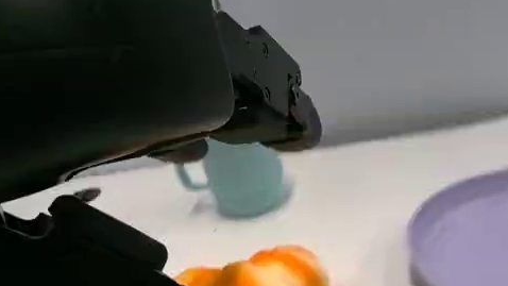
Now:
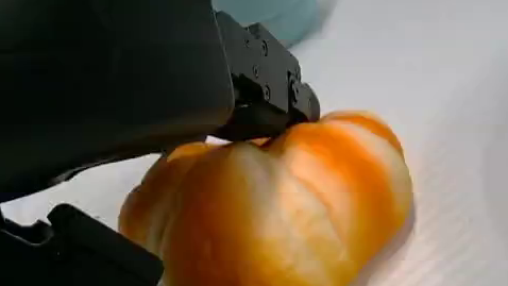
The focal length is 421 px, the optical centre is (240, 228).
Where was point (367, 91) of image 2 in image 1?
[315, 235]
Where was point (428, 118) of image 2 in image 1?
[351, 250]
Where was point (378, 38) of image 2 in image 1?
[319, 207]
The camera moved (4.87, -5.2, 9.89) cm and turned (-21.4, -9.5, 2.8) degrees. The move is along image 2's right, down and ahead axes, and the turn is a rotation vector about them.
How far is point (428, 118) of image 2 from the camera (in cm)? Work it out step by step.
Match in image 1: (351, 250)
Lens distortion: small
Corrected for the turn = (351, 250) rotated by (21.4, 9.5, -2.8) degrees = (436, 76)
Disparity in y = 76 − 118 = -42 px
Pixels from centre = 76 − 228 = -152 px
Depth = (focal length × move down − pixels from centre × move ahead) ÷ disparity = (421 × (-5.2) − (-152) × 9.89) ÷ (-42) = (-2189.2 − (-1503.28)) ÷ (-42) = -685.92 ÷ (-42) = 16.3 cm
